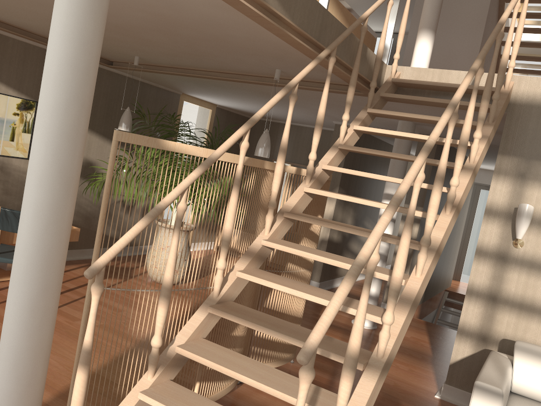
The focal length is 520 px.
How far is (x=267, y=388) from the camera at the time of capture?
224 centimetres

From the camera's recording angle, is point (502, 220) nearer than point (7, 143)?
Yes

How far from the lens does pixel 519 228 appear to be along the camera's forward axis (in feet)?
12.9

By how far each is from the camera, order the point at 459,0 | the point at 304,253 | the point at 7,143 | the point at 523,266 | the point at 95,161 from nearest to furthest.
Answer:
the point at 304,253 → the point at 523,266 → the point at 7,143 → the point at 95,161 → the point at 459,0

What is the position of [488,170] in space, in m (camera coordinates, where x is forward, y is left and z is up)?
(10.61, -4.50, 0.68)

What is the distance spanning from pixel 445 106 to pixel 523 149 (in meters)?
0.70

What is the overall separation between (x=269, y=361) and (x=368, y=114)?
6.79 ft

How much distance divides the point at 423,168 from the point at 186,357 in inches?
58.0

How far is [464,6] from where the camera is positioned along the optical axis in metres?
7.79

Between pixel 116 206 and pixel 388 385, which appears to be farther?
pixel 116 206

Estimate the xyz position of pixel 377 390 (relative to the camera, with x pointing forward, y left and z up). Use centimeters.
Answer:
(227, -47, -83)

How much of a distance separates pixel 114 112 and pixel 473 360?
16.3ft

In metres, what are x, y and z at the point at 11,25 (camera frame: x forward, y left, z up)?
(5.06, 2.52, 1.73)

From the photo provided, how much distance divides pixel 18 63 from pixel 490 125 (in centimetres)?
456

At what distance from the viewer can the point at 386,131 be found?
374 centimetres

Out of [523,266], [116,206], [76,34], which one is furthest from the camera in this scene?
[116,206]

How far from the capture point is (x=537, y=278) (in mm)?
3970

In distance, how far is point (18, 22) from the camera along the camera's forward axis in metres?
4.89

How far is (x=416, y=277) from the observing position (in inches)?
104

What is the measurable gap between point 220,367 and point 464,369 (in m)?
2.66

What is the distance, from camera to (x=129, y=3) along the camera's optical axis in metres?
3.40

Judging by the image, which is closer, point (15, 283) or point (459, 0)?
point (15, 283)

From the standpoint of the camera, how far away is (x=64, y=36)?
6.56ft
